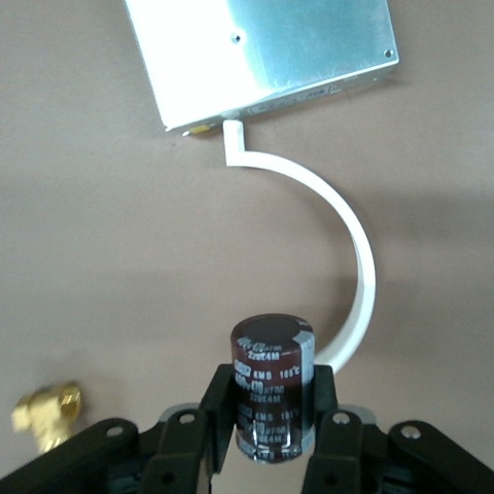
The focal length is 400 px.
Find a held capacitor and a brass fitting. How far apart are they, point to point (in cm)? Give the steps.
Held capacitor: at (272, 382), depth ≈ 13.0 cm
Brass fitting: at (46, 413), depth ≈ 27.0 cm
Difference in the image plane ≈ 17.7 cm
Depth difference = 27.0 − 13.0 = 14.0 cm
Distance = √(difference in the image plane² + depth difference²) = √(17.7² + 14.0²) = 22.6 cm
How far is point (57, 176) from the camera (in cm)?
25.8
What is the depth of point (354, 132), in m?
0.251
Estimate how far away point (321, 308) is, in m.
0.274
